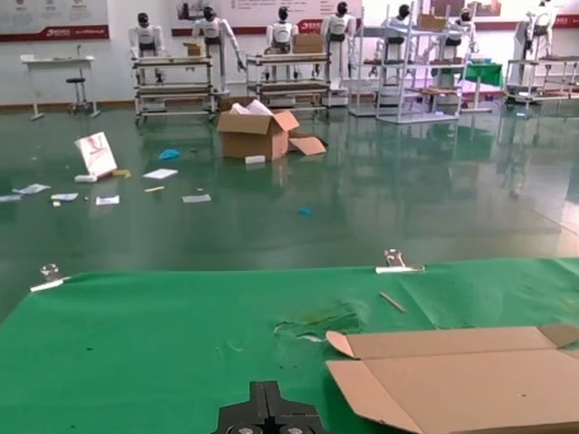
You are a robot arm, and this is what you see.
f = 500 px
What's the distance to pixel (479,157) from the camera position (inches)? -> Approximately 171.3 in.
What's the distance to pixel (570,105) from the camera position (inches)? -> Approximately 241.4 in.
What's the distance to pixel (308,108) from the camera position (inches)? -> Approximately 234.9 in.
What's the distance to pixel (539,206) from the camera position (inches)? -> Approximately 129.5 in.
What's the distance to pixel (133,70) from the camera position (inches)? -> Approximately 216.3 in.
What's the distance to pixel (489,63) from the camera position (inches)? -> Approximately 234.7 in.
